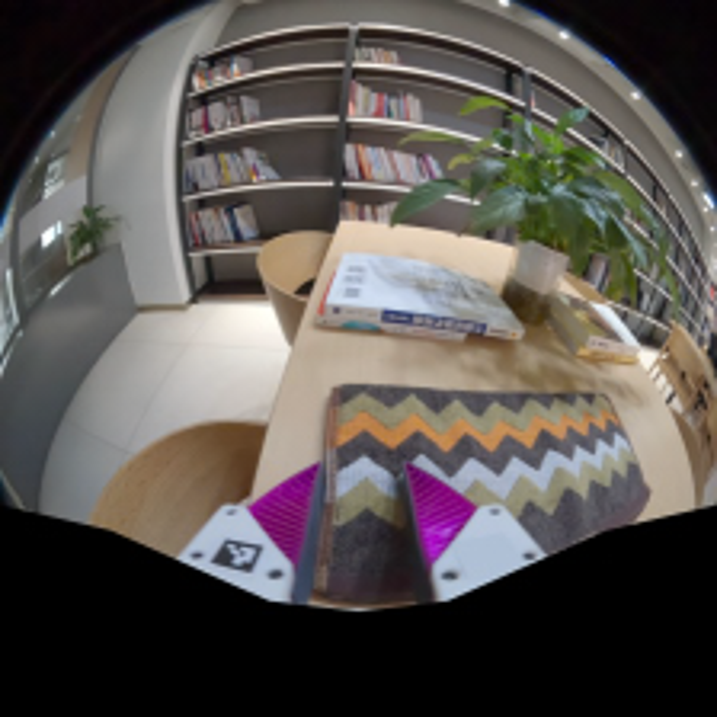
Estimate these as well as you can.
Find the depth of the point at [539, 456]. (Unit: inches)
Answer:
Around 7.7 inches.
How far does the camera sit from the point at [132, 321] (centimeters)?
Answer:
166.6 centimeters.
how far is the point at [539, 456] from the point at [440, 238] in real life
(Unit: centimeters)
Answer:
It's about 70.8 centimeters.
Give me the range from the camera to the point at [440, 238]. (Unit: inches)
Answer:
Roughly 29.4 inches from the viewpoint.
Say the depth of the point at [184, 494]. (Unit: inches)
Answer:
Somewhere near 9.5 inches.
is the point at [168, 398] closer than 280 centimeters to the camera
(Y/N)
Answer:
Y
